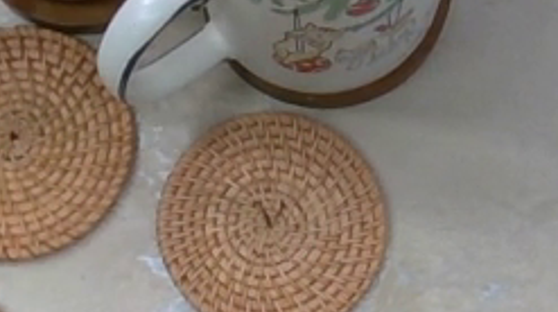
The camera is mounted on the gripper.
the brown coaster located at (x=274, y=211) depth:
0.382 meters
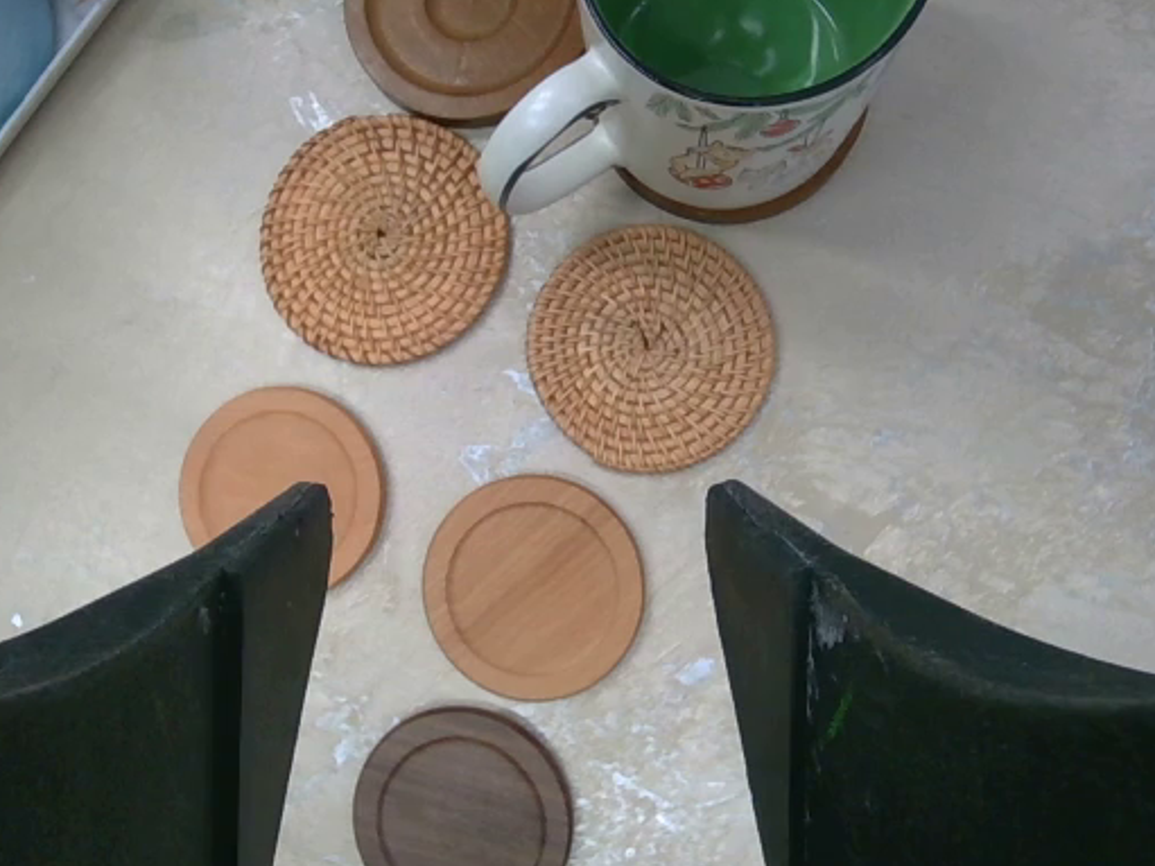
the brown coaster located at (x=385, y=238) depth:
0.374 meters
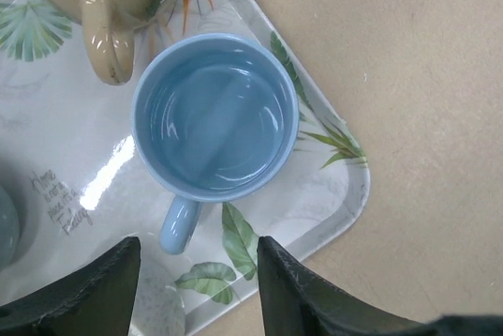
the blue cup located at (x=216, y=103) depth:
0.270 meters
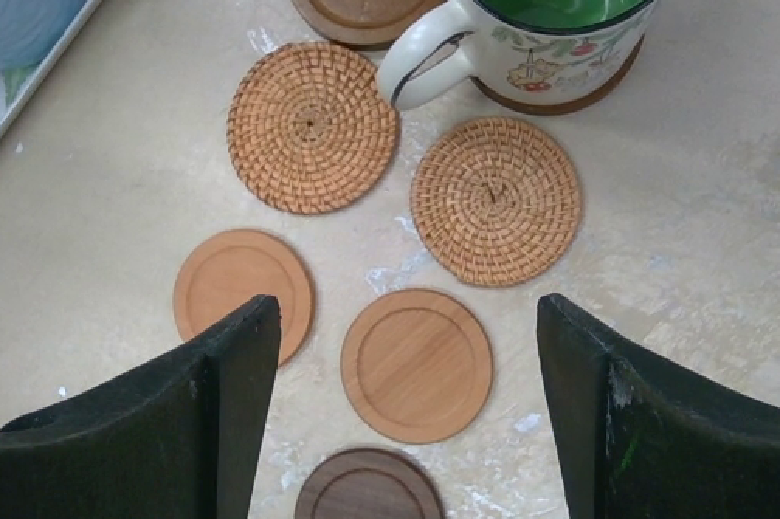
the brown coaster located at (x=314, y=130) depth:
0.373 meters
